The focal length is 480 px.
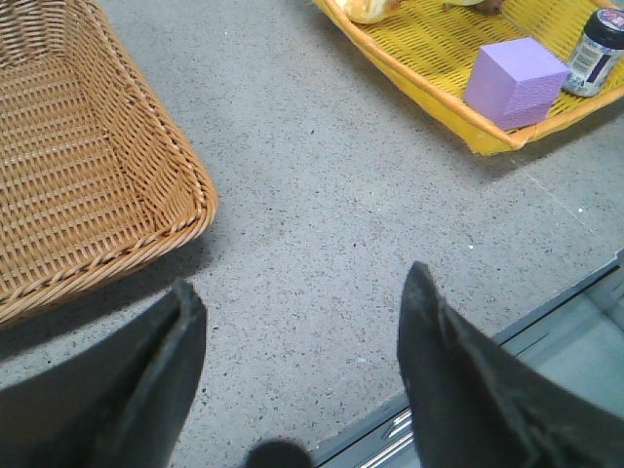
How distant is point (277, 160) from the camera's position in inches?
17.26

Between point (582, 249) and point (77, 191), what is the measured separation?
0.412m

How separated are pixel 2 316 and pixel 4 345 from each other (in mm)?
72

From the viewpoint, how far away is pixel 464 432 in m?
0.084

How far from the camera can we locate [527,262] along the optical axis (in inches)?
15.19

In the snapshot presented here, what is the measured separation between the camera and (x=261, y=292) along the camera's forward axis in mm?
351

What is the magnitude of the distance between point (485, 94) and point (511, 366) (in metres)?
0.428

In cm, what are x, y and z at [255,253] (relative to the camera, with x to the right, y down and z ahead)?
(-4.4, 3.2, 37.1)

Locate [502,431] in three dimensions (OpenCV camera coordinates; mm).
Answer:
(29, 33, 73)

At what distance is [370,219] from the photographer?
40.2 centimetres

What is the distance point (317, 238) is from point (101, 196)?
0.172 meters

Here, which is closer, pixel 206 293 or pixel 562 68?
pixel 206 293

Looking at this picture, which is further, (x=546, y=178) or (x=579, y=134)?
(x=579, y=134)

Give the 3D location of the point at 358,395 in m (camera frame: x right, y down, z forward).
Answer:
(0.029, 0.118, 0.309)

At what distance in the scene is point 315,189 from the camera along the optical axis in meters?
0.419

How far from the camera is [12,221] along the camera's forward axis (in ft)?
1.174

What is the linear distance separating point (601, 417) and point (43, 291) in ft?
0.898

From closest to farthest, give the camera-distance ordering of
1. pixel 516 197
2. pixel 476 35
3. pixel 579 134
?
pixel 516 197, pixel 579 134, pixel 476 35

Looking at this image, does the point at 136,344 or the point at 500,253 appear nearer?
the point at 136,344

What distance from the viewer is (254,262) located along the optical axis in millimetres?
366

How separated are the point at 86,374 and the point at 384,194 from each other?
1.192ft

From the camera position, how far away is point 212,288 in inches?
13.74

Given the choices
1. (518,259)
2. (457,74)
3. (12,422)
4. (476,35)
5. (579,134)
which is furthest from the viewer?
(476,35)
